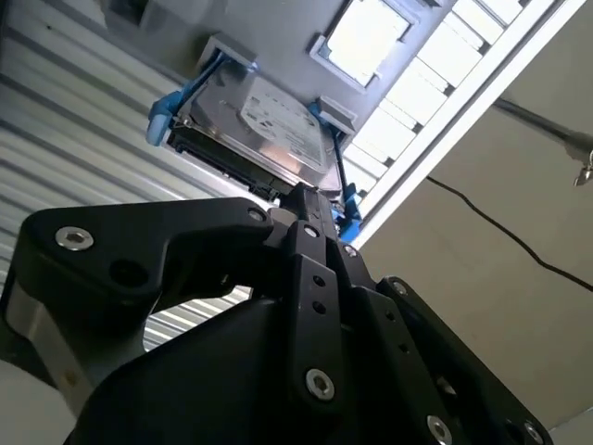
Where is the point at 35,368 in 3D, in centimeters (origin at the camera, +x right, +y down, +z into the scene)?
(-5.4, 3.1, 7.6)

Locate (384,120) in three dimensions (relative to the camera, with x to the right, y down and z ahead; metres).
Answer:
(0.079, -0.088, 0.325)

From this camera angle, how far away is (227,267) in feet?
0.357

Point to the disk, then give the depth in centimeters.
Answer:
(264, 130), 20.5 centimeters

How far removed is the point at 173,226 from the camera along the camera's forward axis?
0.089m

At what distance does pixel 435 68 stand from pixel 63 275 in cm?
31.5

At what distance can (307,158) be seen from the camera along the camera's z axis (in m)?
0.211

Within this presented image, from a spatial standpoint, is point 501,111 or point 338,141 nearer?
point 338,141

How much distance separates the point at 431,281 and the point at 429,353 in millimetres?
1492

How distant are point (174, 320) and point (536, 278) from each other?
1.539 m

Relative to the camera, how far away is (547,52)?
1.014 meters

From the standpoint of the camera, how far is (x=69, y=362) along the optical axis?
6.5cm

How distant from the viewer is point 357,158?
34.5 cm

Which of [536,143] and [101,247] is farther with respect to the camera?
[536,143]

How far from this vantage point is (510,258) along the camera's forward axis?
4.673 ft

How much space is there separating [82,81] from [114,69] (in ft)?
0.102

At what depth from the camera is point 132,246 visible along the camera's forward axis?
0.078 meters

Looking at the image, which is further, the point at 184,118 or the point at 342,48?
the point at 342,48
